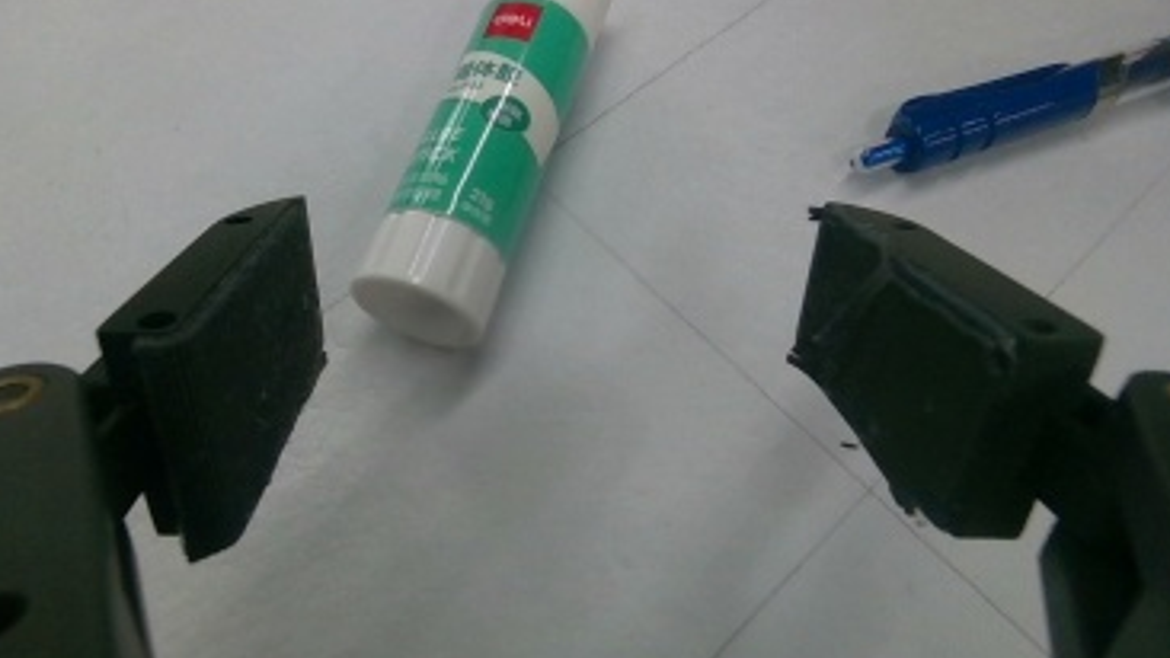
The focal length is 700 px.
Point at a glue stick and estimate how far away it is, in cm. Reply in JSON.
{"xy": [484, 145], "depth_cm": 12.7}
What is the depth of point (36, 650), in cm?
4.6
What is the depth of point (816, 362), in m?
0.102
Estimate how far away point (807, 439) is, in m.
0.125
